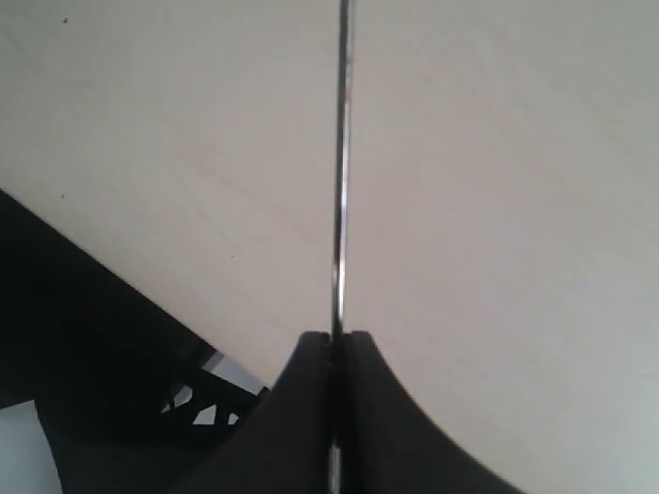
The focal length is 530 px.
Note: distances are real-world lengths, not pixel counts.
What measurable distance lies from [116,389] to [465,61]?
1.009 feet

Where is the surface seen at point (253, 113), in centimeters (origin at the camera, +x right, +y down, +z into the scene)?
(-3.6, -6.3, 24.5)

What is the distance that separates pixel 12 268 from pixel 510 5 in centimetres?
29.3

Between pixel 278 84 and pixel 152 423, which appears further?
pixel 152 423

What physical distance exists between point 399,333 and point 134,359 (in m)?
0.203

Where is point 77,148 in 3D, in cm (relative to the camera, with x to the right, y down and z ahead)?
(-12.1, -4.8, 25.5)

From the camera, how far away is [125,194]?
0.259 m

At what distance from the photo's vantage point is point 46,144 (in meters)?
0.256

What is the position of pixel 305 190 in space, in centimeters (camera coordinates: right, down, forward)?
(-1.1, -2.7, 25.1)

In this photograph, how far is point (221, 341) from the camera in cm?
27.2

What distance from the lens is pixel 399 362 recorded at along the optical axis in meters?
0.267

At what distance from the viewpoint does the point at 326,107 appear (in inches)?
9.52

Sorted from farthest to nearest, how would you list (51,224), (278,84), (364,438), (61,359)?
(61,359) > (51,224) > (278,84) > (364,438)

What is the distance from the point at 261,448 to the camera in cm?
7.3

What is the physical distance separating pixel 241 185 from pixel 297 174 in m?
0.028

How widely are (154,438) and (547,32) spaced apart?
0.321 m

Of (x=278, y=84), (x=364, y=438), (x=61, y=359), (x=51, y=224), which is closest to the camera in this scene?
(x=364, y=438)

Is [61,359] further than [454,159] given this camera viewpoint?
Yes

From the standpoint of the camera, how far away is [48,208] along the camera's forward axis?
0.865 feet

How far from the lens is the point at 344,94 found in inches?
9.39

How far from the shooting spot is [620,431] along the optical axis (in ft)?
0.872

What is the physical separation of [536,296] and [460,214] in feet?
0.177

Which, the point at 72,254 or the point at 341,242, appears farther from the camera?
the point at 72,254
